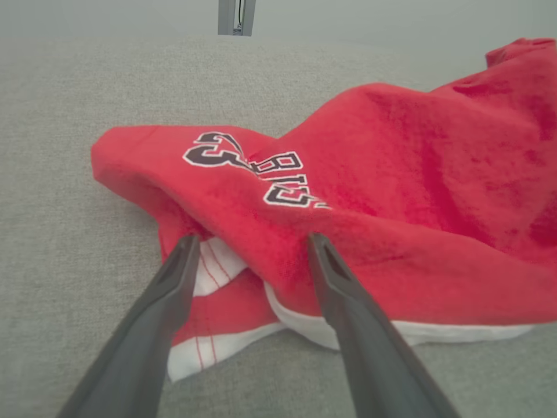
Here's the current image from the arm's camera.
Along the viewing direction, how far away is the spot at pixel (100, 245)? (in centimetres) Roughly is fine. Digits only. 12
The spot at pixel (280, 114) vs the spot at pixel (406, 57): is the first one nearer the camera? Yes
Is the spot at pixel (426, 64) located more distant from the camera compared to the spot at pixel (30, 155)? Yes
Assess if the spot at pixel (477, 383) is at a larger distance from the camera than the spot at pixel (57, 38). No
